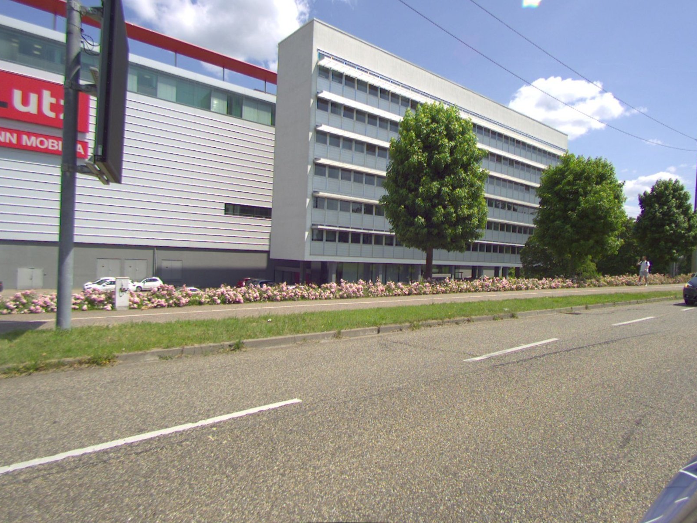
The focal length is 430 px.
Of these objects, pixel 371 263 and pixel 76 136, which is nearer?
pixel 76 136

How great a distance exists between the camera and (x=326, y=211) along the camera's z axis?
47040 mm

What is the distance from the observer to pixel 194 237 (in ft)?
180

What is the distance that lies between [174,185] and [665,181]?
49895mm

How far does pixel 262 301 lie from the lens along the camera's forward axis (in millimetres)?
13267

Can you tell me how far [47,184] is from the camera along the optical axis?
44987 mm

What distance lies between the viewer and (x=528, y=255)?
53.6 meters

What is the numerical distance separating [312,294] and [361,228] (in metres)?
36.2

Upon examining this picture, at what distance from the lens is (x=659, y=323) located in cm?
1047

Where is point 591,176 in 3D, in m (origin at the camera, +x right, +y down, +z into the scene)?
(14.01, -4.70, 24.93)

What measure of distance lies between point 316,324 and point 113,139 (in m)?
4.88

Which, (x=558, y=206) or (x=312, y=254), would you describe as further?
(x=312, y=254)

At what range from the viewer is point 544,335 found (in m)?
8.74

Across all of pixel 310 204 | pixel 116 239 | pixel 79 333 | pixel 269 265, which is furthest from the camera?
pixel 269 265

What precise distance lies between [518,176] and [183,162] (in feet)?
164

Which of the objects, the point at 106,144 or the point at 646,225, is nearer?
the point at 106,144

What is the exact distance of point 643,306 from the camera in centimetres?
1505

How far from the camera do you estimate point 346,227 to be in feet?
155

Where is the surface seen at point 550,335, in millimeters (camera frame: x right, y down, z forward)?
(4021, 1417, 8640)

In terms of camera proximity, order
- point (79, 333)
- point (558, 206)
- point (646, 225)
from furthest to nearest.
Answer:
point (646, 225) → point (558, 206) → point (79, 333)

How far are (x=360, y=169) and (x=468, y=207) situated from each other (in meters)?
31.8

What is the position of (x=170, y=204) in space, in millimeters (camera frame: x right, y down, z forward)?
(-21853, -6769, 52992)

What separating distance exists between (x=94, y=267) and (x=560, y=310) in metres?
49.4
